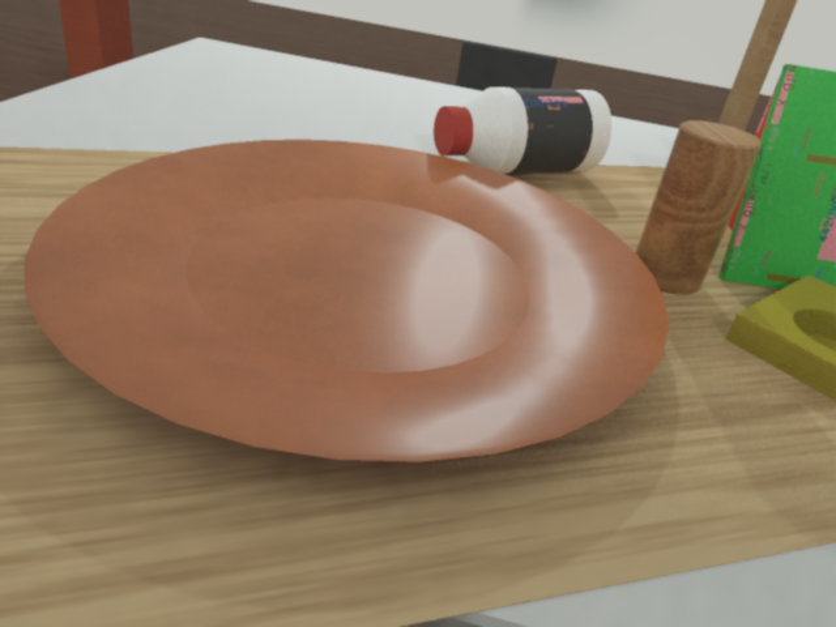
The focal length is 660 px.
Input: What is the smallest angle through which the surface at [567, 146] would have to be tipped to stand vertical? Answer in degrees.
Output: 2°
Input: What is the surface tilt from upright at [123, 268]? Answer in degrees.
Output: 78°
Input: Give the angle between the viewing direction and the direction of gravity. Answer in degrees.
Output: 58°
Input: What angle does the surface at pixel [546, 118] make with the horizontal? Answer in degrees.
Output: 54°
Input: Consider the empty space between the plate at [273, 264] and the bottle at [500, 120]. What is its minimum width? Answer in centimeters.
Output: 0.7 cm
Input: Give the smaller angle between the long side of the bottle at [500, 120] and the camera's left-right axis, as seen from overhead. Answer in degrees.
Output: 23°
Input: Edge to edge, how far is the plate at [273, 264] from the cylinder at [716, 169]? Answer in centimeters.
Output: 0.8 cm
